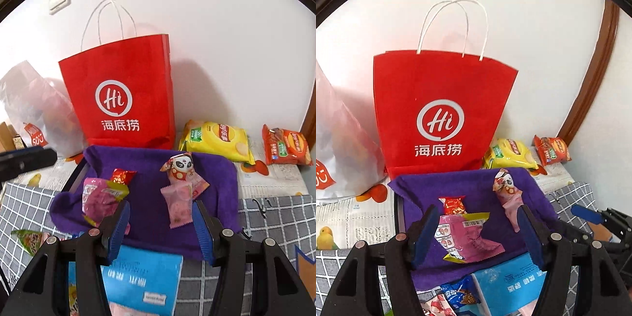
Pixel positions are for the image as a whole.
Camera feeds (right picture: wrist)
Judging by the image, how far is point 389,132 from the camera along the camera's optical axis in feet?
0.745

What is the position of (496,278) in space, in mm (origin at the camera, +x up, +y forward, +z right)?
(-171, 161, 31)

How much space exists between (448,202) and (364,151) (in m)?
0.199

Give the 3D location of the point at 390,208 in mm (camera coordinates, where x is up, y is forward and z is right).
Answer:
(-101, 263, -176)

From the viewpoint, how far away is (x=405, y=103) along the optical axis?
205 mm

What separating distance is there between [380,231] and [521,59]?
0.534 m

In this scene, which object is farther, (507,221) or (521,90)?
(521,90)

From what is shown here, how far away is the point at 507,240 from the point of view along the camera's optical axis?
264 mm

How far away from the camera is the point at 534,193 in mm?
351

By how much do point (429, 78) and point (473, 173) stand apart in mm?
228

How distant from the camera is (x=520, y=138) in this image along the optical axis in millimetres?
555

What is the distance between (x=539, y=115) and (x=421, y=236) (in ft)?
1.835

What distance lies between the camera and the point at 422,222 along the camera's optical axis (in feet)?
0.279

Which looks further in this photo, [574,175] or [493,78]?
[574,175]

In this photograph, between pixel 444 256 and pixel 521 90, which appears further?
pixel 521 90

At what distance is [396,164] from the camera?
28.3cm

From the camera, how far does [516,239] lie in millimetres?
268
